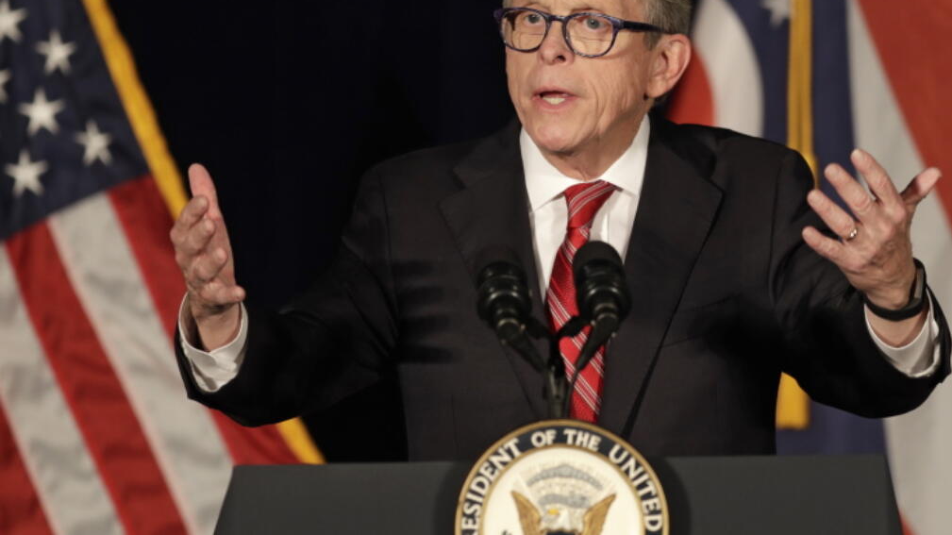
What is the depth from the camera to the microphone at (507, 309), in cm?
1014.6
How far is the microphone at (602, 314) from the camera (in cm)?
1014.0
